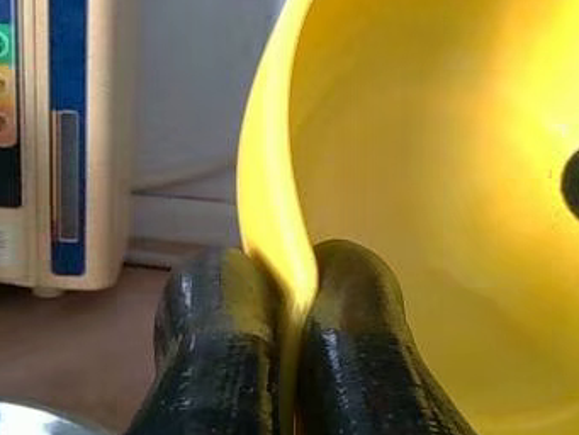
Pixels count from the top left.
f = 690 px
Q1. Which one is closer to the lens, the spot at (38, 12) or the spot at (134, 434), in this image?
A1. The spot at (134, 434).

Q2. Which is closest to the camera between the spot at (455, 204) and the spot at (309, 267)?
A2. The spot at (309, 267).

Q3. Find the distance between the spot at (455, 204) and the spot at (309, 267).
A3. 8.5 centimetres.

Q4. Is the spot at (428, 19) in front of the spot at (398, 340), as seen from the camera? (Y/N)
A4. N.

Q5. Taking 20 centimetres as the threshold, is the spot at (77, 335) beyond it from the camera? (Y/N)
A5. Y.

